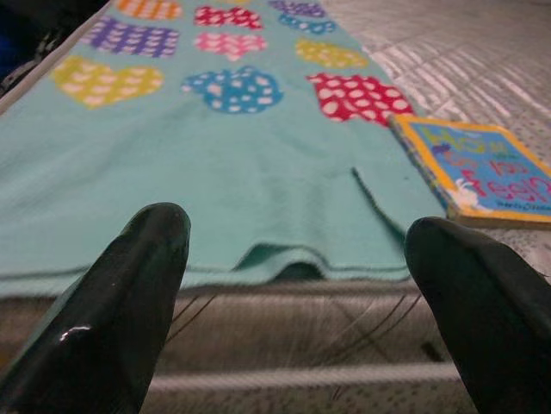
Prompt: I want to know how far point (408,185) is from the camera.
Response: Maybe 334 mm.

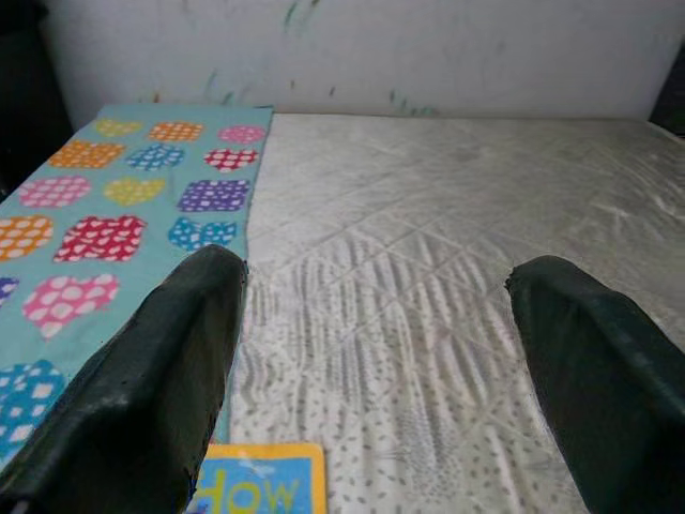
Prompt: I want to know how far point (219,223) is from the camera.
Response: Maybe 819 mm.

